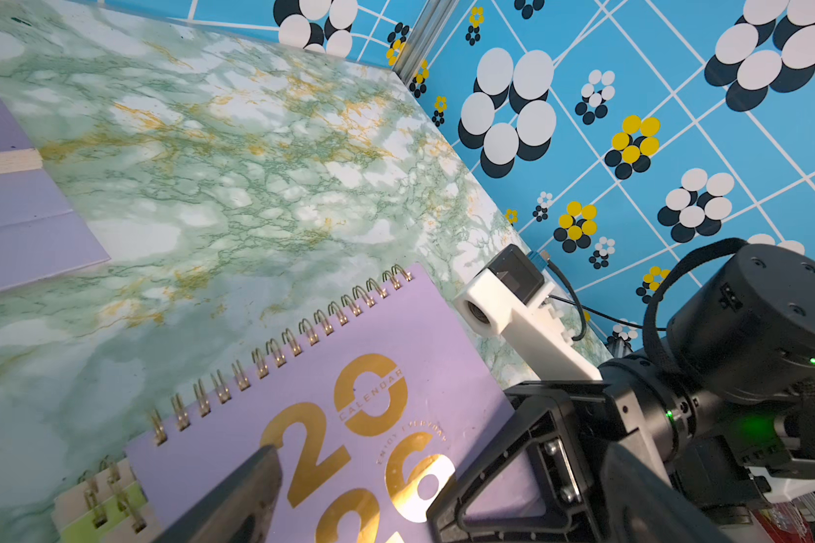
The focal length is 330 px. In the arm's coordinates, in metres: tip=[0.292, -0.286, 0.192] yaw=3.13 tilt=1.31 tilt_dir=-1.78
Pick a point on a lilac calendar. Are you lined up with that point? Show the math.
Lilac calendar: pixel (378, 405)
Spot straight below the gripper: (326, 512)
Offset right in the image ≈ 0.010 m
Offset up in the image ≈ 0.040 m
Image right, in the arm's axes = (cos(yaw), sin(yaw)) = (cos(3.13), sin(3.13)) = (-1.000, 0.012)
Image up, in the arm's axes = (-sin(yaw), cos(yaw)) = (-0.012, -1.000)
Move = offset right · image right + offset up · image up = 0.010 · (-1.000, 0.012) + 0.040 · (-0.012, -1.000) = (-0.010, -0.040) m
New position = tip + move = (0.292, -0.286) + (-0.010, -0.040) = (0.282, -0.326) m
Distance to move = √((-0.010)² + (-0.040)²) = 0.041 m
Lined up (within 0.02 m)? 0.041 ≥ 0.02, so no
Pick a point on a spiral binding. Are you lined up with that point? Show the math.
Spiral binding: pixel (222, 396)
Spot straight below the gripper: (326, 512)
Offset right in the image ≈ -0.055 m
Offset up in the image ≈ 0.035 m
Image right, in the arm's axes = (cos(yaw), sin(yaw)) = (cos(3.13), sin(3.13)) = (-1.000, 0.012)
Image up, in the arm's axes = (-sin(yaw), cos(yaw)) = (-0.012, -1.000)
Move = offset right · image right + offset up · image up = -0.055 · (-1.000, 0.012) + 0.035 · (-0.012, -1.000) = (0.055, -0.036) m
New position = tip + move = (0.292, -0.286) + (0.055, -0.036) = (0.347, -0.322) m
Distance to move = √(0.055² + (-0.036)²) = 0.066 m
Lined up (within 0.02 m)? 0.066 ≥ 0.02, so no
